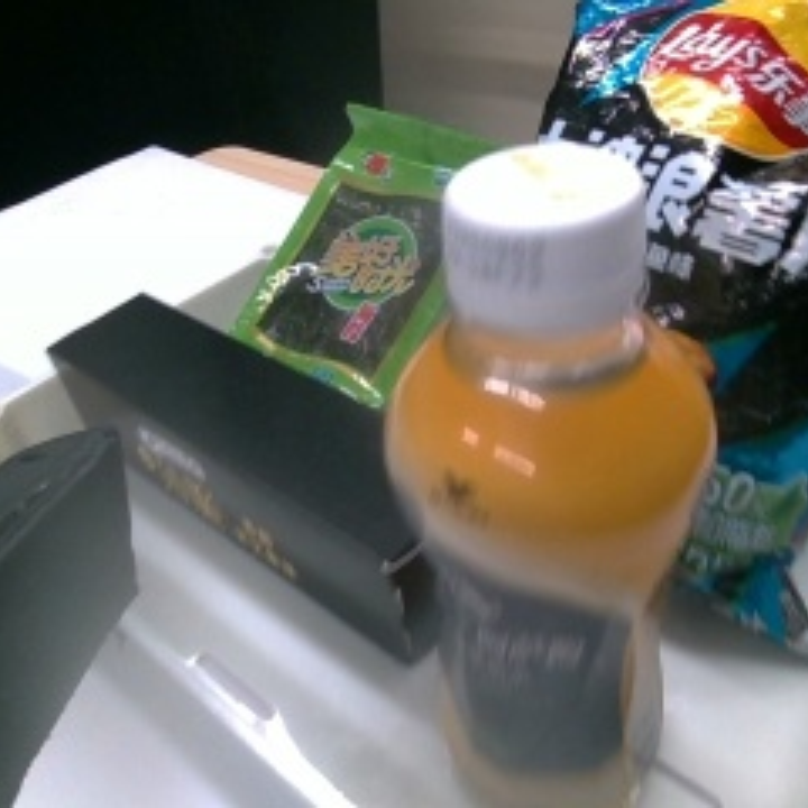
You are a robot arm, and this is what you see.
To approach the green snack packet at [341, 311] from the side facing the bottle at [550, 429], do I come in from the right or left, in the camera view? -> Right.
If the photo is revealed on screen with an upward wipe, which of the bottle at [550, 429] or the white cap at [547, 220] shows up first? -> The bottle.
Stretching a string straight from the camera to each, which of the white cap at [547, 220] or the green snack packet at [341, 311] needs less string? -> The white cap.
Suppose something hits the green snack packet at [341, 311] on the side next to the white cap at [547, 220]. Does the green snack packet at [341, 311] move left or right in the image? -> Left.
